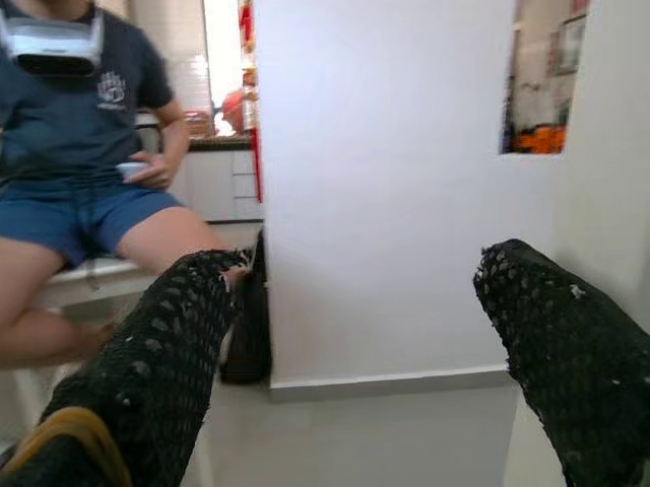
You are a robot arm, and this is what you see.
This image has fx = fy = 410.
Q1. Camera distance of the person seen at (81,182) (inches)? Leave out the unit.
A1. 41.4

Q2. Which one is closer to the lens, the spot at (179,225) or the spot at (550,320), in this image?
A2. spot at (550,320)

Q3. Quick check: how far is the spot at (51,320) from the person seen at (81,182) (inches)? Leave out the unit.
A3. 14.1

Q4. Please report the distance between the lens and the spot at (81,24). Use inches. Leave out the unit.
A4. 39.0

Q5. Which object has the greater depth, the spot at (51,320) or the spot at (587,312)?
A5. spot at (51,320)

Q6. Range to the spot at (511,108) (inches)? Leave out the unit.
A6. 40.0

